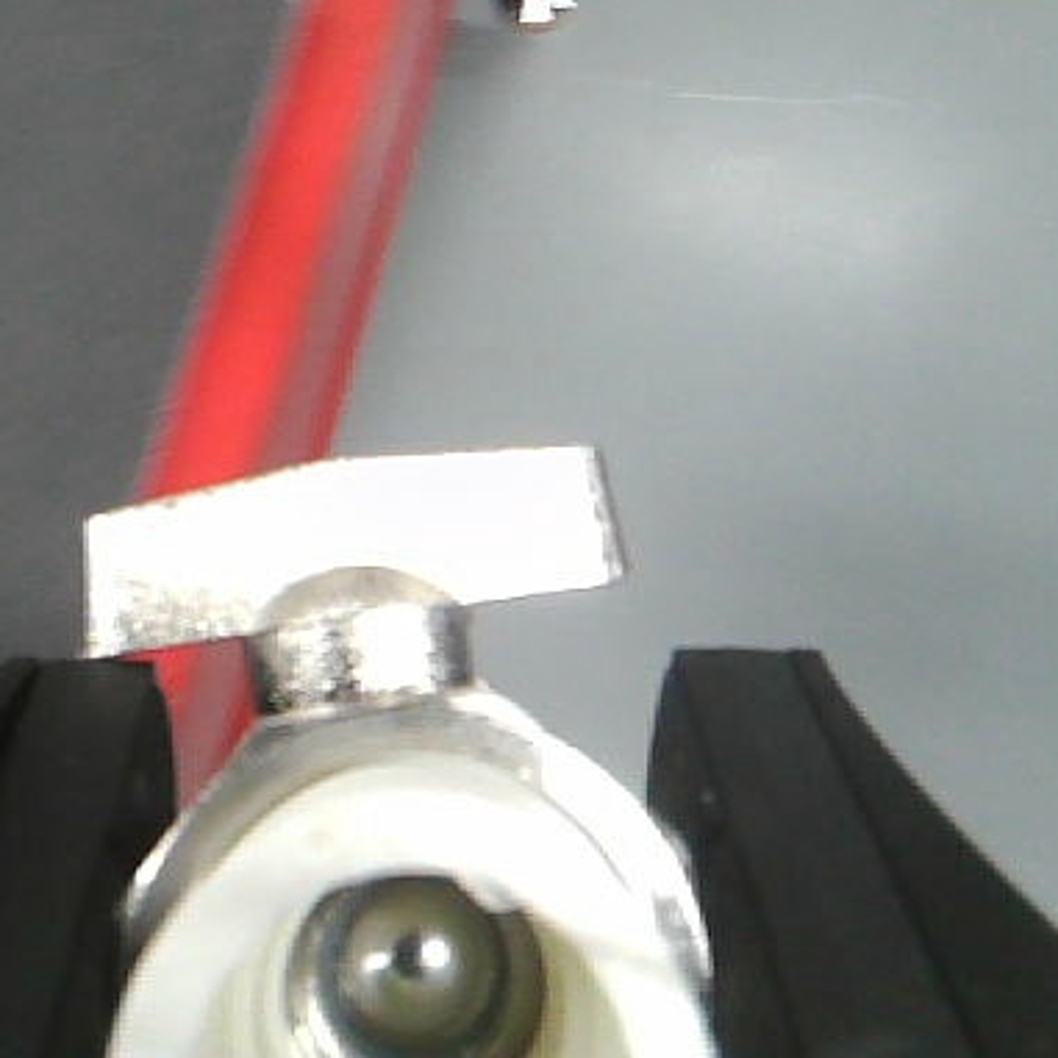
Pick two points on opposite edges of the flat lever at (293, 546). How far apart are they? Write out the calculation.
Real size ≈ 5.2 cm
Edge pixels: (85, 575), (608, 504)
Apparent size = √((608 − 85)² + (575 − 504)²) = 528 px
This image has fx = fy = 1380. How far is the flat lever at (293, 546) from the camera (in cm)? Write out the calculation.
Depth = focal length × real size / apparent size = 1380 × 5.2 / 528 = 13.6 cm
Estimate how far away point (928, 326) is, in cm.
134.8
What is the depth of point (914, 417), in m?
1.31
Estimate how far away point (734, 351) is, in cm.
135.2
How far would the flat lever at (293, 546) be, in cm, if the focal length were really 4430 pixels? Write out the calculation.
Depth = focal length × real size / apparent size = 4430 × 5.2 / 528 = 43.6 cm
